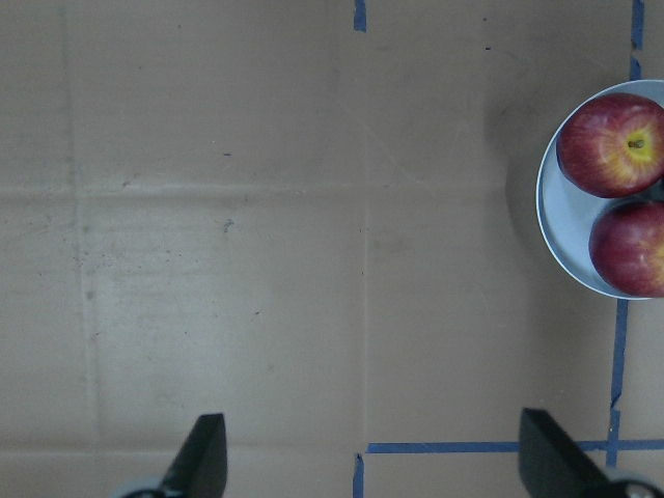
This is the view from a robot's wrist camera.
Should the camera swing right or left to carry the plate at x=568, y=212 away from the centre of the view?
left
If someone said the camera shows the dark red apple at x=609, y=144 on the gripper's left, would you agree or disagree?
disagree
